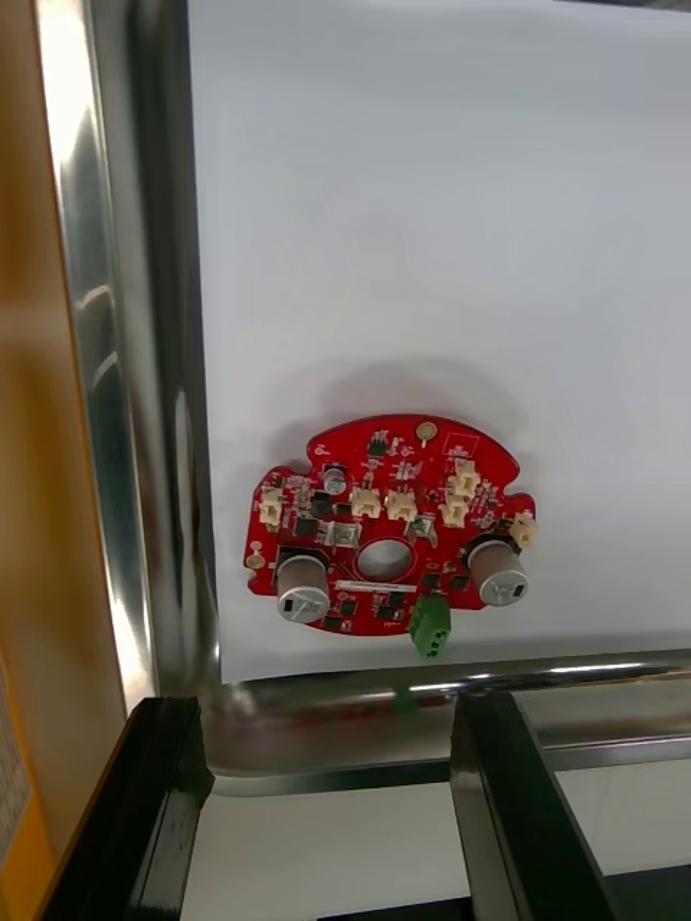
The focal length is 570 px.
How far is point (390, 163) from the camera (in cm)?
14.9
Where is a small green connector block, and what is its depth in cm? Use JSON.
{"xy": [431, 625], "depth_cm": 18.7}
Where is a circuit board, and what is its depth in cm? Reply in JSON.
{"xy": [435, 491], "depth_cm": 17.2}
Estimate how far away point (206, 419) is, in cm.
16.7
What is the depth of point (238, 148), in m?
0.143
